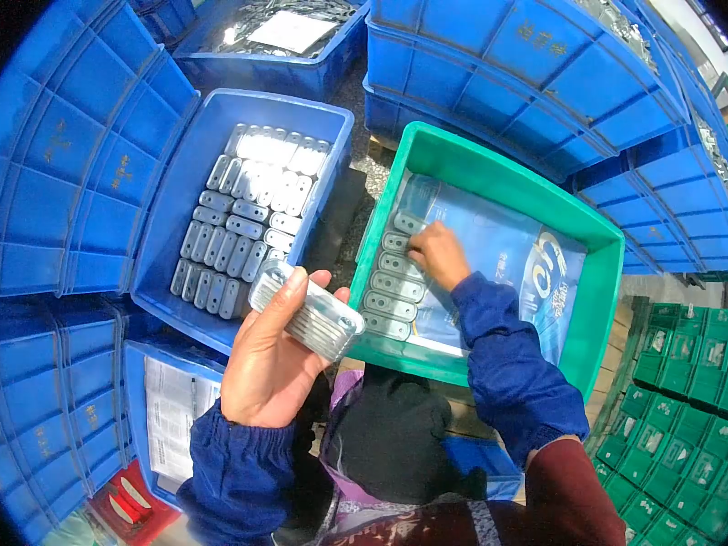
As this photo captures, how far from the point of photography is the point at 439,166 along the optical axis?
45.6 cm

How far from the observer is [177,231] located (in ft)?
1.957

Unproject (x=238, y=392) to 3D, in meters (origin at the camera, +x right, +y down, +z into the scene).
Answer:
(-0.086, 0.080, 0.165)

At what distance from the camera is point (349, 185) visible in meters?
0.665

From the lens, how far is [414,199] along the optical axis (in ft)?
1.659

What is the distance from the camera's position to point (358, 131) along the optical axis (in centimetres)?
82.2

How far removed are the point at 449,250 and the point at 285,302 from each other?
286mm

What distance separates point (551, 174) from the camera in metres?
0.523

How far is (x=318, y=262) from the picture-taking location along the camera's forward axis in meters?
0.695

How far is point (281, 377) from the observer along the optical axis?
19.4 centimetres

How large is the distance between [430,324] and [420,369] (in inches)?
6.30

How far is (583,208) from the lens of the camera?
0.358 meters

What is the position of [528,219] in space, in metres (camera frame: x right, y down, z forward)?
(0.327, -0.112, 0.488)

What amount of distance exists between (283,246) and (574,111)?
64.7 centimetres

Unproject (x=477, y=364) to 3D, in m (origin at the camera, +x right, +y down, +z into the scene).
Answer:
(0.153, 0.122, 0.342)
